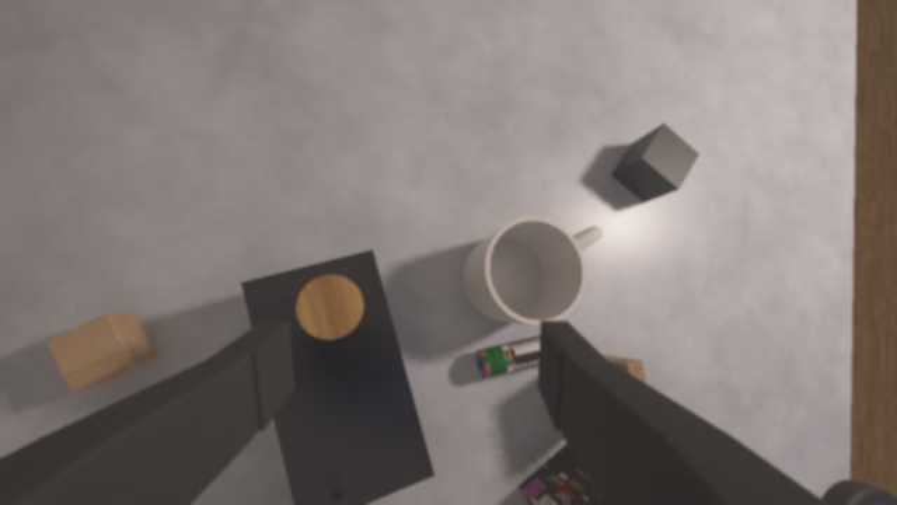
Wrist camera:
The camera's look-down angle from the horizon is 74°.
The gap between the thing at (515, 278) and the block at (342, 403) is 6 centimetres.
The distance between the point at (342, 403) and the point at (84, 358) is 14 centimetres.
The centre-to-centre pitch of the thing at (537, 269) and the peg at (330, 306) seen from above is 13 centimetres.
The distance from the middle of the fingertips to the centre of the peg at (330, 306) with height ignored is 3 centimetres.
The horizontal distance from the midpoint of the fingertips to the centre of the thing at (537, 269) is 10 centimetres.
